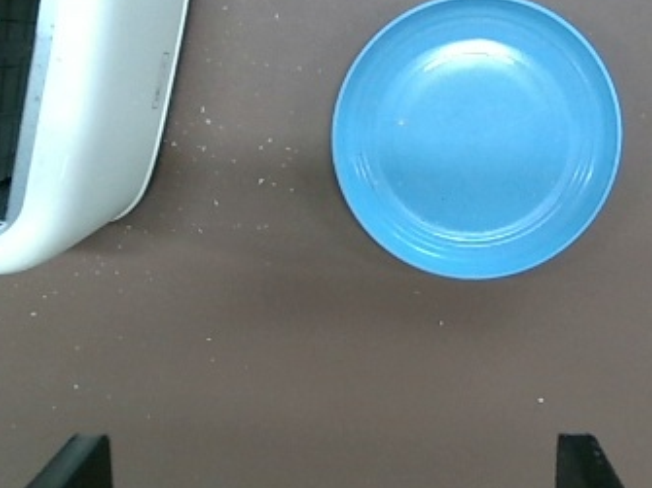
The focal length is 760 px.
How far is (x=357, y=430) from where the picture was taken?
0.598m

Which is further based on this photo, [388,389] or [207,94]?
[388,389]

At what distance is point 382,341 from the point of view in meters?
0.576

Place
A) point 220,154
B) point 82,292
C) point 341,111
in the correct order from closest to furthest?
point 341,111
point 220,154
point 82,292

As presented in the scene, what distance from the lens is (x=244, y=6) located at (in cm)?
51.5

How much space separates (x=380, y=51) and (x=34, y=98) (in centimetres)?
22.5

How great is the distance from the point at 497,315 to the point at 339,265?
0.408 feet

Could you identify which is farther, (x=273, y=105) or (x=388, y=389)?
(x=388, y=389)

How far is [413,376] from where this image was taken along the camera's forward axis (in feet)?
1.913

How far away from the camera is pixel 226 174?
1.798 ft

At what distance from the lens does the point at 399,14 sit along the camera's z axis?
51.0 cm

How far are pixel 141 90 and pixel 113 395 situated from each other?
258mm

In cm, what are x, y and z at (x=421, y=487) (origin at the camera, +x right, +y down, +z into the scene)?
(7.6, 19.0, 60.8)

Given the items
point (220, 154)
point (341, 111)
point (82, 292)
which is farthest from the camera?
point (82, 292)

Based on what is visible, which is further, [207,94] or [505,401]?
[505,401]

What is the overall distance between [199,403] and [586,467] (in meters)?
0.493

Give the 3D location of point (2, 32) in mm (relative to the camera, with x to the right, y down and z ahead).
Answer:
(-168, -111, 397)

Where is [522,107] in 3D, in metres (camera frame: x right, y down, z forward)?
(0.138, -0.095, 0.514)

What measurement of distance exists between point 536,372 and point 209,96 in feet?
1.047

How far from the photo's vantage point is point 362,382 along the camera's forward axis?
0.586m

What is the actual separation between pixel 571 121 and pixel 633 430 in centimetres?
25.2

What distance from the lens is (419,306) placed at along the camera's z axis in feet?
1.860

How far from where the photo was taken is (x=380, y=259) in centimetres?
55.9
